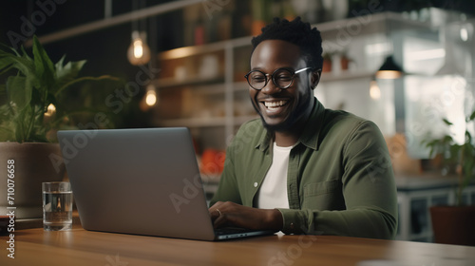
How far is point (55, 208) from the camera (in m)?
1.39
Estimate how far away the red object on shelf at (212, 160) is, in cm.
524.2
